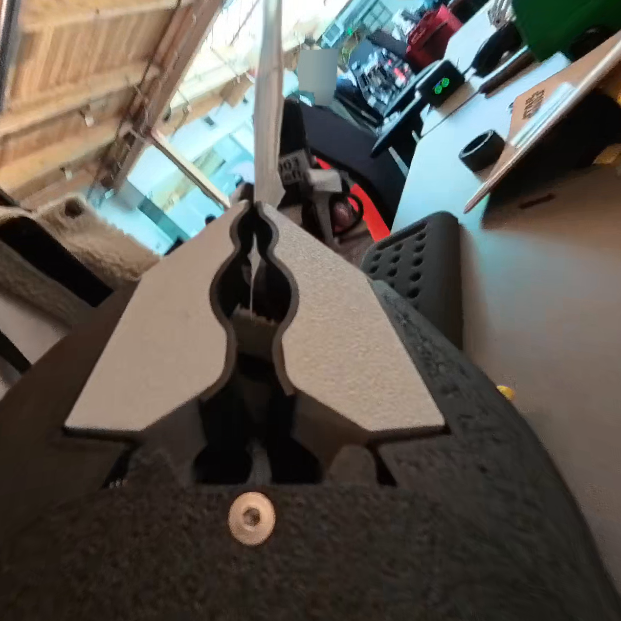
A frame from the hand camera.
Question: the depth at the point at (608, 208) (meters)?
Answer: About 0.256 meters

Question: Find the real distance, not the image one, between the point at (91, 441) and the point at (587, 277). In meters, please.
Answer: About 0.252 meters

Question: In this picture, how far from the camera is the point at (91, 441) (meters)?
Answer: About 0.063 meters

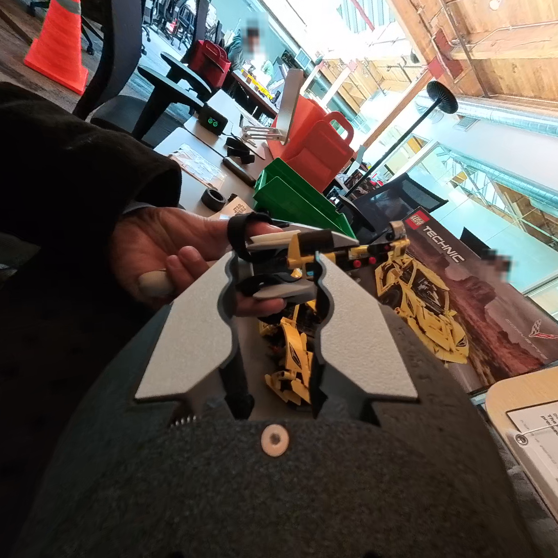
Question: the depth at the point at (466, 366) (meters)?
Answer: About 0.416 meters

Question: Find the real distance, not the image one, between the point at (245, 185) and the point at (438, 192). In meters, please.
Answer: About 5.587 meters

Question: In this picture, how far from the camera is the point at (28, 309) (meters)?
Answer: About 0.153 meters

